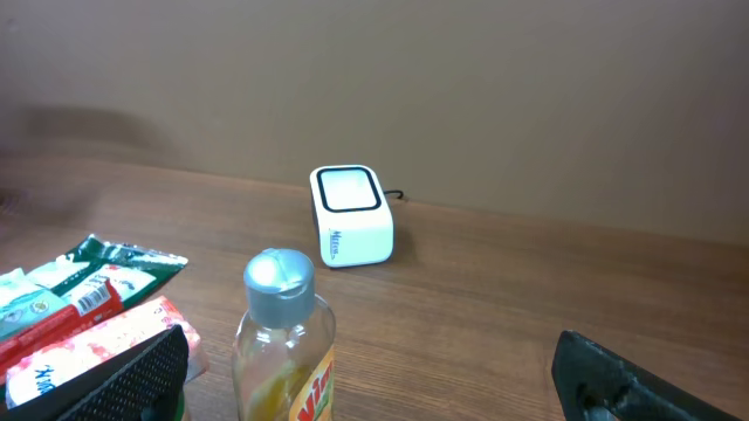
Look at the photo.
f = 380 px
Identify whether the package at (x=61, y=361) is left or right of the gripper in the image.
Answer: Easy: left.
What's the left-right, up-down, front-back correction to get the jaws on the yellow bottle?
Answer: Go 4cm left, 6cm down and 6cm forward.
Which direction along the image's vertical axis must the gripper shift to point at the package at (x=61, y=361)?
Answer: Go down.
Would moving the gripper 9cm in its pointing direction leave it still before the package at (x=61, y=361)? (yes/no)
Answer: no
